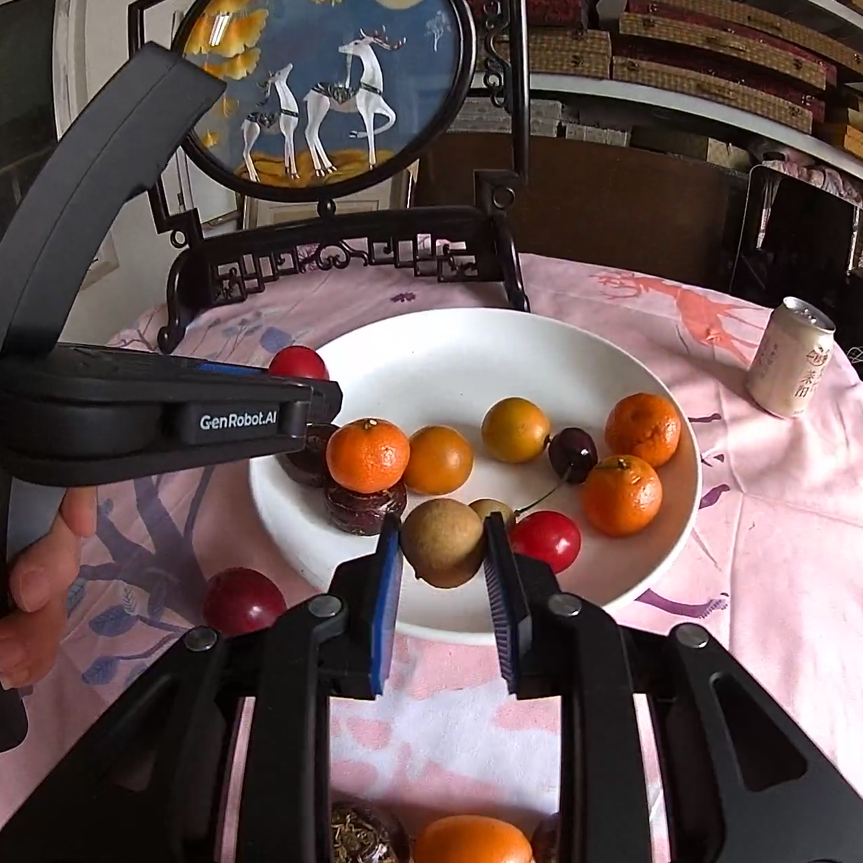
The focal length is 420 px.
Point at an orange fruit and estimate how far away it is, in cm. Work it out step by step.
Position in the image: (369, 450)
Endpoints: (325, 456), (408, 456)
Apparent size = 408 - 325 = 83 px
Actual size ≈ 3.9 cm
Distance from the camera = focal length · actual size / apparent size = 420 · 3.9 / 83 = 19.7 cm
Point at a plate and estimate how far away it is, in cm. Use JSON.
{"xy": [415, 369], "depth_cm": 31.0}
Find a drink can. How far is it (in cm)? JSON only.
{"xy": [796, 344], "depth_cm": 24.0}
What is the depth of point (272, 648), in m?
0.061
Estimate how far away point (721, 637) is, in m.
0.156
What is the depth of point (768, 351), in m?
0.269
